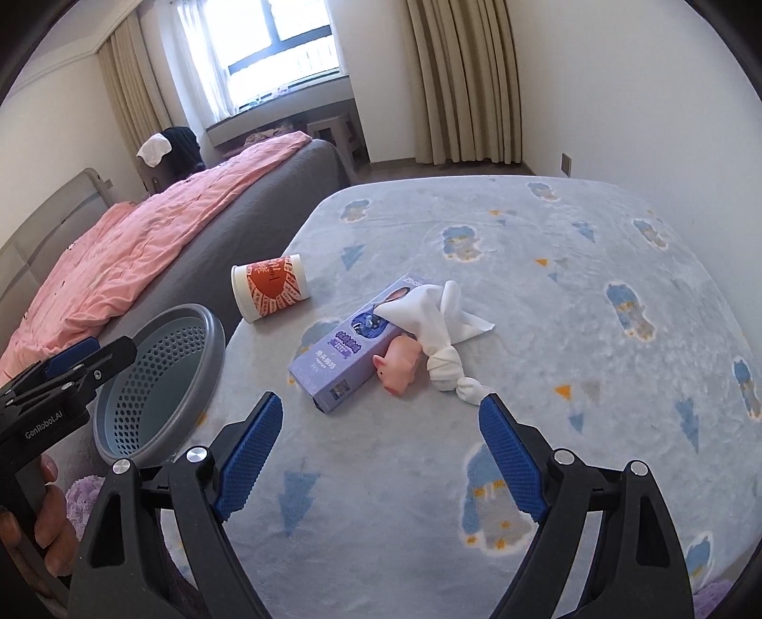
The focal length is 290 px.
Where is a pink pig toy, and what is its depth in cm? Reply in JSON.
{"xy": [395, 370], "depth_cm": 22.2}
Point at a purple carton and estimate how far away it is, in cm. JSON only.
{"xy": [339, 362], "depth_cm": 23.1}
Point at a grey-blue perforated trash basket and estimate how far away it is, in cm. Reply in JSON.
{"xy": [149, 407], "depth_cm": 37.0}
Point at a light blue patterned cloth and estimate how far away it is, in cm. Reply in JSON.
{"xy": [379, 508], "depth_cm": 17.4}
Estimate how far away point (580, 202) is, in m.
0.398
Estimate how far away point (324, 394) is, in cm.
22.2
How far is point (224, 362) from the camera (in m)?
0.299
